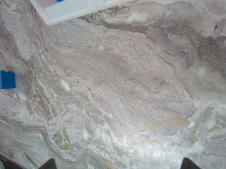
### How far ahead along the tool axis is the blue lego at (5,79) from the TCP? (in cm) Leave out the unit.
25.0

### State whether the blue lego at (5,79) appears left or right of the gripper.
left

